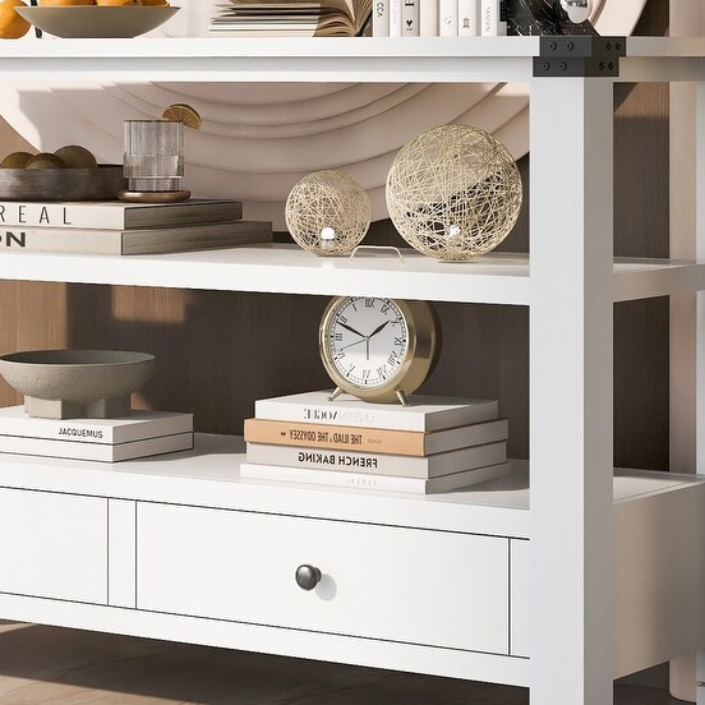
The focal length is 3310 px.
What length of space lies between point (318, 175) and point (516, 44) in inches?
27.5

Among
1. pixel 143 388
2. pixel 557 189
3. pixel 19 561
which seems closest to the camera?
pixel 557 189

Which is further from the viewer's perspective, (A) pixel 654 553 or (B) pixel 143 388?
(B) pixel 143 388

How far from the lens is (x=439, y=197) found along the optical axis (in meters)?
4.19

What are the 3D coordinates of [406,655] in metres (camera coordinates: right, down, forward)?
(0.07, 0.37, 4.06)

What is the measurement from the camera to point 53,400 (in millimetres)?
4653

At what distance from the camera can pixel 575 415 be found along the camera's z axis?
3806mm

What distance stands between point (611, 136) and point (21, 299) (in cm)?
194

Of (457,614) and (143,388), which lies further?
(143,388)

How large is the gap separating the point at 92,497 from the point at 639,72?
0.98 m

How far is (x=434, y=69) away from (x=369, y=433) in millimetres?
501

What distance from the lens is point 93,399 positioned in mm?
4648

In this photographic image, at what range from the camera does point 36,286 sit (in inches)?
217

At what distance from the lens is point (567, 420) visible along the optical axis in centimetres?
382

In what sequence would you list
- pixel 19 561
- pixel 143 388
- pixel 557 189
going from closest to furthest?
pixel 557 189 < pixel 19 561 < pixel 143 388

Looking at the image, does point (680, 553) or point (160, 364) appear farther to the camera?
point (160, 364)

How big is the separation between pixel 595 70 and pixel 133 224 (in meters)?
0.90

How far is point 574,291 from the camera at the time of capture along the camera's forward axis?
3.79 m

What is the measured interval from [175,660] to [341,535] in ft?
2.75

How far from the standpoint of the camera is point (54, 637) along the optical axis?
5.13 metres

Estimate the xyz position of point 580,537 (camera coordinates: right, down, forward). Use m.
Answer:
(0.26, 0.21, 3.81)

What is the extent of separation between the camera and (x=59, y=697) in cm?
453

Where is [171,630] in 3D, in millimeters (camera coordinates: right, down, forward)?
(-237, 363, 4333)
